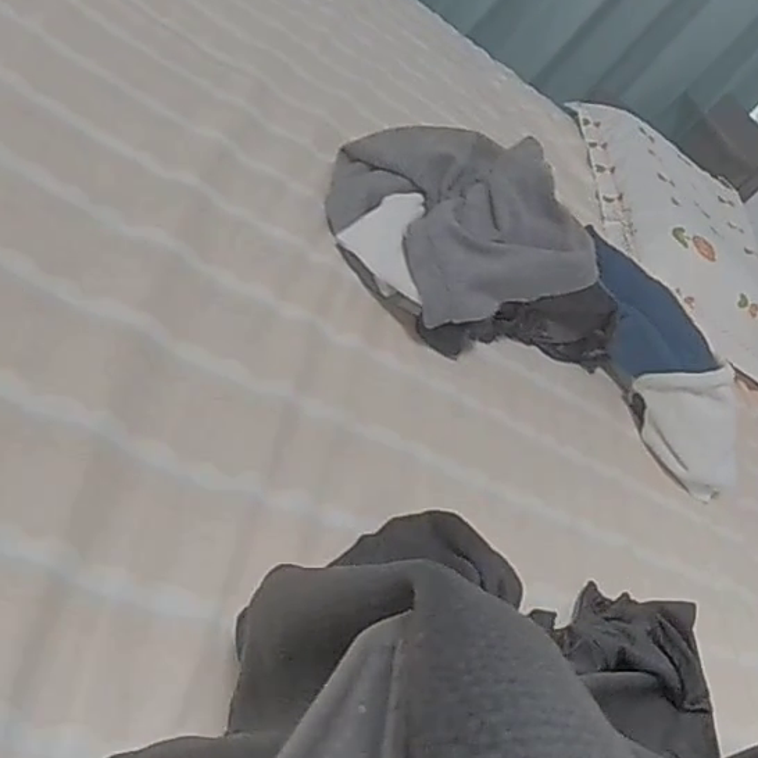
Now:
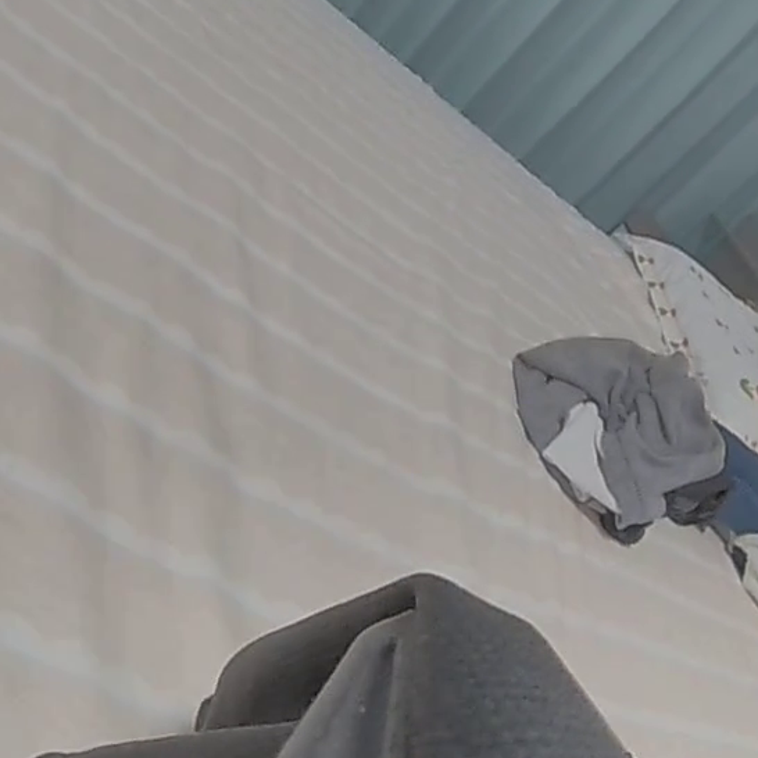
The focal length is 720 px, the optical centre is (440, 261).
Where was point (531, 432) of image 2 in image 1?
[332, 219]
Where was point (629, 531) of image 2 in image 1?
[443, 332]
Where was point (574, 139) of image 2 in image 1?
[524, 12]
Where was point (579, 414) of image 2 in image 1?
[396, 202]
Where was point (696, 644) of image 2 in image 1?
[533, 483]
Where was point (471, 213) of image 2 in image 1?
[348, 39]
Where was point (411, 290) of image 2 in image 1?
[213, 74]
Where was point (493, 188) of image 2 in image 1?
[396, 31]
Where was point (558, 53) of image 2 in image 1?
out of view
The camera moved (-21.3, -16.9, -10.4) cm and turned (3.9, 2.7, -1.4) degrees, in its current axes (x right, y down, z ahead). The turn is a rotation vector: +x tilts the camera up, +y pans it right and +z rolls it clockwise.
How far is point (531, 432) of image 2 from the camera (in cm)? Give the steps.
Match in image 1: (332, 219)
Lens distortion: small
Without the rotation = (332, 219) rotated by (-3.9, -2.7, 1.4) degrees = (298, 265)
Disparity in x = 298 - 531 = -233 px
Pixels from centre = 298 - 440 = -142 px
Depth = (focal length * move right - pixels from centre * move ahead) / disparity = (720 * (-21.3) - (-142) * (-10.4)) / (-233) = (-15336 - 1476.8) / (-233) = -16812.8 / (-233) = 72.2 cm
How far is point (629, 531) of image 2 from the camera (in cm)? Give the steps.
Match in image 1: (443, 332)
Lens distortion: too large to triangulate
Depth ~ 69.0 cm
